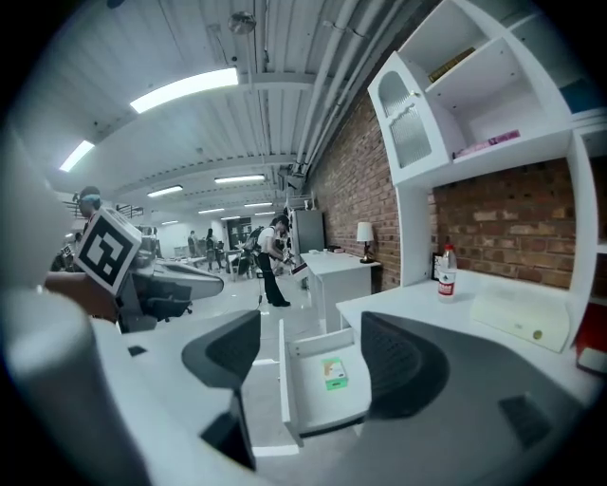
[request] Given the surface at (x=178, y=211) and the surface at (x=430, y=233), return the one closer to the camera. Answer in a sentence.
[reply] The surface at (x=430, y=233) is closer to the camera.
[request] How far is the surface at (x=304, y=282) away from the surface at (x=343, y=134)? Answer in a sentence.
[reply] It comes to 2.56 m.
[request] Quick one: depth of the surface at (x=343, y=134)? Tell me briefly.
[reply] Maybe 1.57 m.
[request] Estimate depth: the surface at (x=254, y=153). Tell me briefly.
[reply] 2.79 m from the camera.
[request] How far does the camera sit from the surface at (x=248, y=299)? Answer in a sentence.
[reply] Its depth is about 2.42 m.
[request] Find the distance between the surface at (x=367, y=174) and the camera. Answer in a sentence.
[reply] It's about 1.27 m away.
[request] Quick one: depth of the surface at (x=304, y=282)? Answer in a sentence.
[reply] The camera is 2.78 m from the surface at (x=304, y=282).
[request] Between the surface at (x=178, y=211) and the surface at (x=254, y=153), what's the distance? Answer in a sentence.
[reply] The distance is about 3.32 m.
